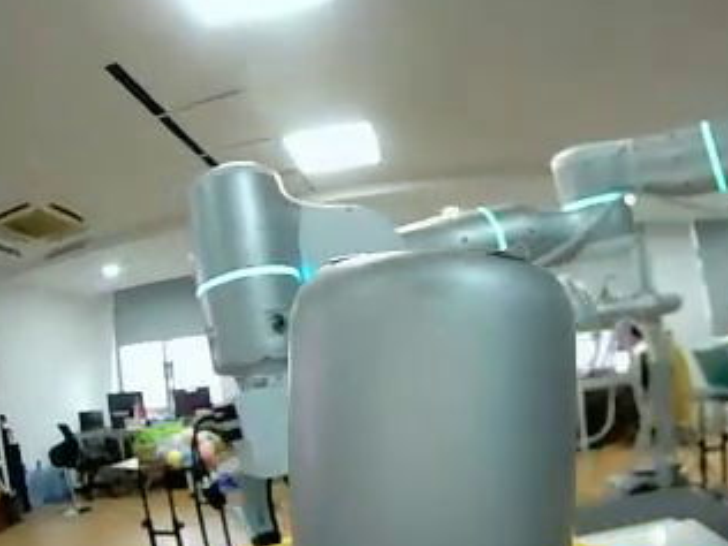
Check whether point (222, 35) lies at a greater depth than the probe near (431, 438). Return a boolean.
True
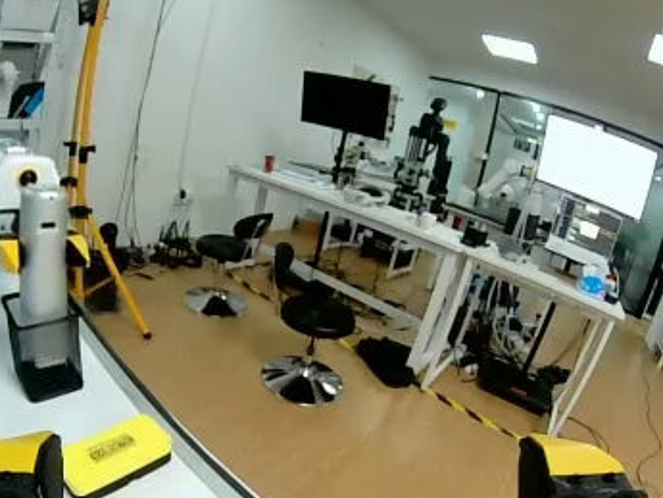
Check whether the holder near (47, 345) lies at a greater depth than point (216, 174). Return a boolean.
False
